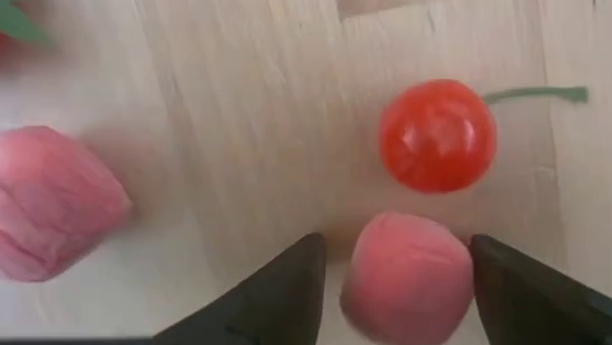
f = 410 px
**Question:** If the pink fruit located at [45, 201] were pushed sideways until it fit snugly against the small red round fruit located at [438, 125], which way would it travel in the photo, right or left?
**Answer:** Right.

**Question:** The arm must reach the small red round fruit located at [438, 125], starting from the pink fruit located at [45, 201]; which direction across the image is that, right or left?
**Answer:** Right.

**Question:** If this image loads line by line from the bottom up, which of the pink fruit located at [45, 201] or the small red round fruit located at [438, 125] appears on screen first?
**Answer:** The pink fruit.

